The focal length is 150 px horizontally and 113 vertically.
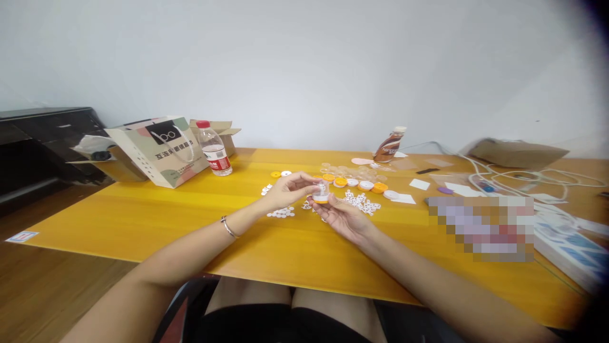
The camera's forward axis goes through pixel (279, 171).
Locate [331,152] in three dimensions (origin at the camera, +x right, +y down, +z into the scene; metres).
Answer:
(0.226, -0.113, 0.656)

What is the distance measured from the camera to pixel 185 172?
18.83 inches

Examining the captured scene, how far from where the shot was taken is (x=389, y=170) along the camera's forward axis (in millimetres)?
516

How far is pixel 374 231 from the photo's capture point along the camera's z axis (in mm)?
231

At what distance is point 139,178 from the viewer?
1.641 feet

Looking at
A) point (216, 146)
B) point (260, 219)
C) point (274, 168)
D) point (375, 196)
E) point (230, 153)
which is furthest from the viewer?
point (230, 153)

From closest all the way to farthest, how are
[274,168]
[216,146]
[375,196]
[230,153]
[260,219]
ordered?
[260,219] < [375,196] < [216,146] < [274,168] < [230,153]

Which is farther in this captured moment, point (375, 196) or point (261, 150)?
point (261, 150)

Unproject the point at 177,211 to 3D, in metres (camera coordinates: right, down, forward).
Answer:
(-0.248, 0.127, 0.363)

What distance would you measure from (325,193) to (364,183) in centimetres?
22.9

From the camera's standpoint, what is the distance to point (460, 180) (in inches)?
18.27

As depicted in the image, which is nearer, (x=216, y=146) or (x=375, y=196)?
(x=375, y=196)

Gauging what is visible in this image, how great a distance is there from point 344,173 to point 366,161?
0.163 m

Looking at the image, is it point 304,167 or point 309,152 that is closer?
point 304,167

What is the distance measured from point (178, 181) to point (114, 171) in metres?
0.212

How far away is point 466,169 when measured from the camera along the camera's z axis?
521 mm

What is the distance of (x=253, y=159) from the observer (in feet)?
2.048

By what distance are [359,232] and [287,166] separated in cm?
36.8

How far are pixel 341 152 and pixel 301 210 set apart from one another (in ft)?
1.394

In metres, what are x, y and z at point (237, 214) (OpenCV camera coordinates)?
(-0.072, 0.095, 0.253)

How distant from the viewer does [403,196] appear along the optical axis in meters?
0.396

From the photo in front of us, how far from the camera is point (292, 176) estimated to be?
26.3 cm

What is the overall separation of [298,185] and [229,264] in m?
0.219
